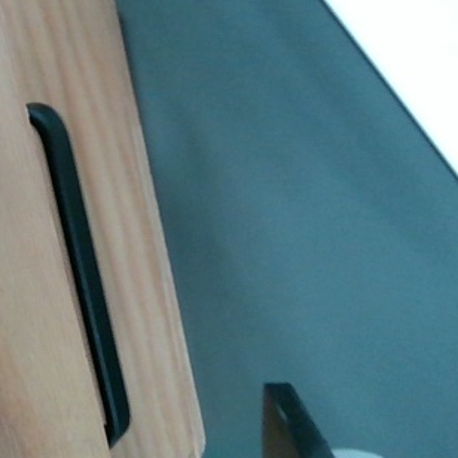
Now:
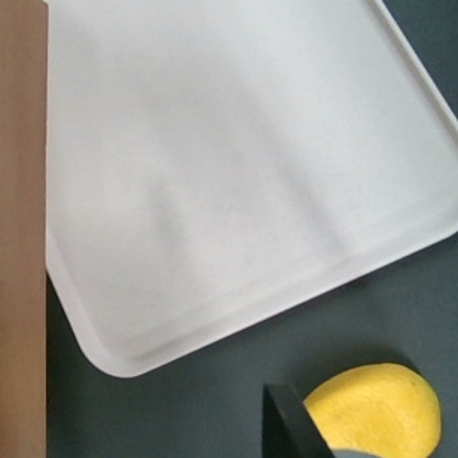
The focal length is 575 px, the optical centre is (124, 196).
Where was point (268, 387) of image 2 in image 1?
on the gripper
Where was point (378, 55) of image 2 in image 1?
out of view
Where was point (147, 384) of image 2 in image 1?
out of view
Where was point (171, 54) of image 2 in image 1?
out of view
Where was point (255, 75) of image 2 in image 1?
out of view
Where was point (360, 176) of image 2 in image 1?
out of view
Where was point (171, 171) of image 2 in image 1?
out of view
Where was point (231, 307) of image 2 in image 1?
out of view
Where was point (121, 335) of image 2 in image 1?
out of view
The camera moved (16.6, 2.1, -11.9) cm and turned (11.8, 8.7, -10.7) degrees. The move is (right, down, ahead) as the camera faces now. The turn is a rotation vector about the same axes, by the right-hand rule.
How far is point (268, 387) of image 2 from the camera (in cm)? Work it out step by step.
In image 1: it moves with the camera, so can't triangulate
Depth by eye ~ 13.5 cm
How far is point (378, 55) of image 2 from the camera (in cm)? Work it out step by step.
In image 1: out of view, so can't triangulate
Depth by eye ~ 33.2 cm
